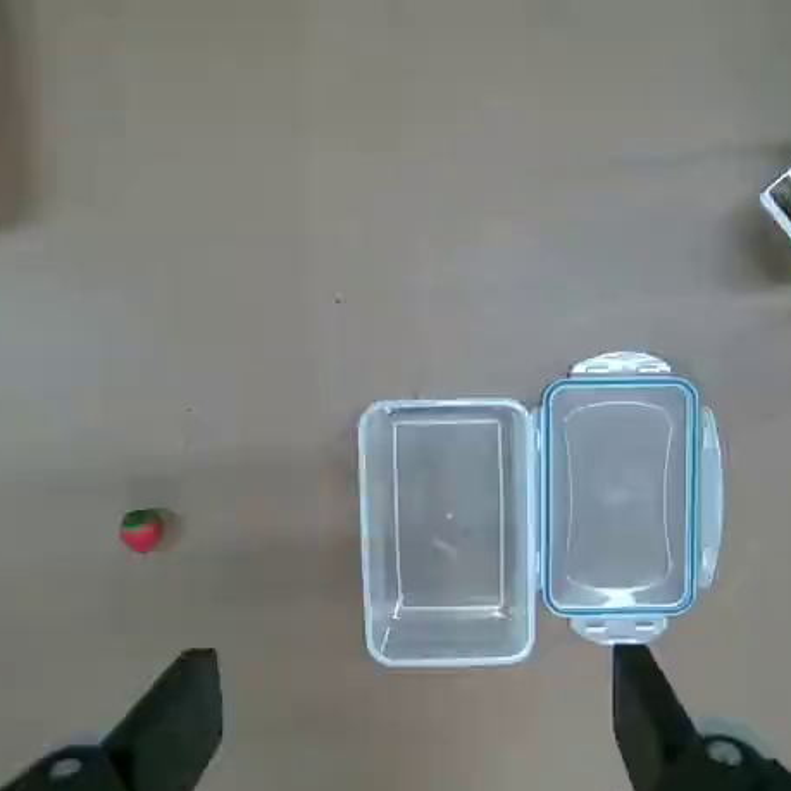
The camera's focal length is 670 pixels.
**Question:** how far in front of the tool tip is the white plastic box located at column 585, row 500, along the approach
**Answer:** Approximately 0.404m.

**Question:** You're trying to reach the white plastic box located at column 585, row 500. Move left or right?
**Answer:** Right.

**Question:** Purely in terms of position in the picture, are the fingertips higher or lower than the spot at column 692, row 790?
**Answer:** Higher.

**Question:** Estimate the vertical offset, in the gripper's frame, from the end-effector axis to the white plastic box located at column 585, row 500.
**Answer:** Down: 0.063m.

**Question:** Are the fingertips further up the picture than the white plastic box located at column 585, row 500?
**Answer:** No.

